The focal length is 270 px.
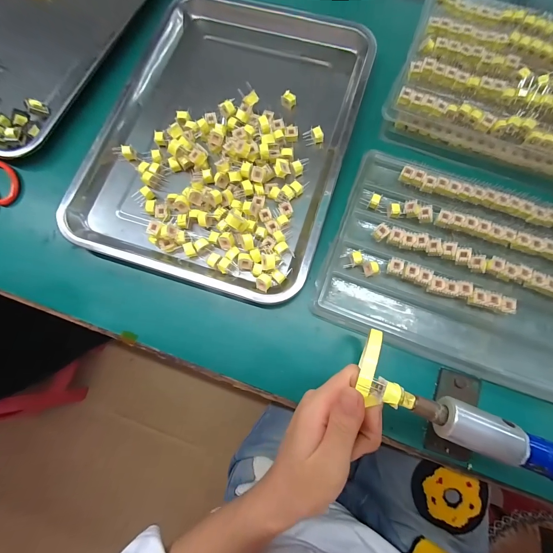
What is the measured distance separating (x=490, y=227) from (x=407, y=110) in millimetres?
162

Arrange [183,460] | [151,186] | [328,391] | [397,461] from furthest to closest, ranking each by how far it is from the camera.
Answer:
[183,460], [397,461], [151,186], [328,391]

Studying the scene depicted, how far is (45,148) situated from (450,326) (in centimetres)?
52.8

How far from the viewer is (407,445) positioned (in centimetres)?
26.5

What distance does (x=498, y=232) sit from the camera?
281 millimetres

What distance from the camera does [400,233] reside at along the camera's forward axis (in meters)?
0.289

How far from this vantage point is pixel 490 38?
0.312 metres

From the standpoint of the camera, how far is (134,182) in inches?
13.96

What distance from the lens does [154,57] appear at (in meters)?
0.387

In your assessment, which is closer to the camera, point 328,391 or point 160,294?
point 328,391

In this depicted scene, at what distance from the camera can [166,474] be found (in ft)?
6.219

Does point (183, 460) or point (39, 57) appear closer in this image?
point (39, 57)

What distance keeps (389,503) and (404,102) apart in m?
0.515

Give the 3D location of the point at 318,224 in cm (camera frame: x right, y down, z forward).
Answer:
(4.8, -5.8, 30.4)

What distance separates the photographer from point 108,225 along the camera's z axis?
0.335 meters

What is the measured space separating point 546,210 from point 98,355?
124.5cm

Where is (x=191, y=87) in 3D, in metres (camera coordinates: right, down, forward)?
(-0.118, -0.265, 0.394)

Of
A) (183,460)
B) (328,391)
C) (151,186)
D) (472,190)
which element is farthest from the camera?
(183,460)

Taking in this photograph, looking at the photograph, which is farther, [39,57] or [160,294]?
[39,57]

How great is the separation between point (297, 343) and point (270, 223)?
5.45 inches

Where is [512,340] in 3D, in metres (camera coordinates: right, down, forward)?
(0.246, 0.066, 0.269)

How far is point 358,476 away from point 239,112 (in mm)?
529

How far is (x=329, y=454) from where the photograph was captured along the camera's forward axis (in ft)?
0.604
